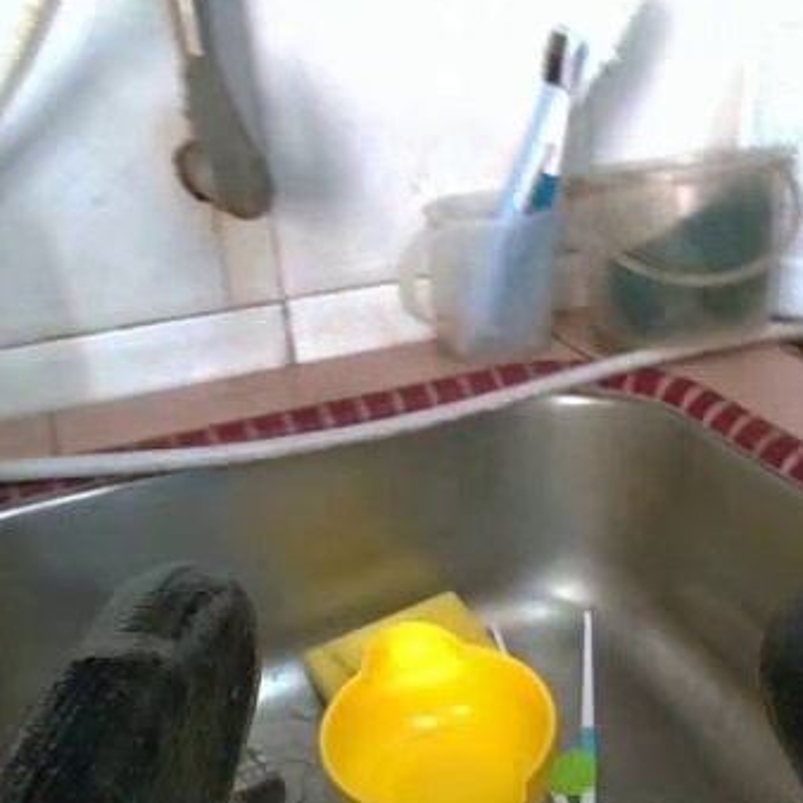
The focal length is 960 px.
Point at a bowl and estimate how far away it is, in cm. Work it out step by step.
Location: (440, 730)
Edges: (336, 699), (543, 798)
Apparent size = sqrt((543 - 336)^2 + (798 - 699)^2) = 229 px
Real size ≈ 10.8 cm
Distance from the camera = focal length * real size / apparent size = 960 * 10.8 / 229 = 45.3 cm
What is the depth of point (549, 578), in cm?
55.8
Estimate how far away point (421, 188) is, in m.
0.53
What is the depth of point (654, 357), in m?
0.51
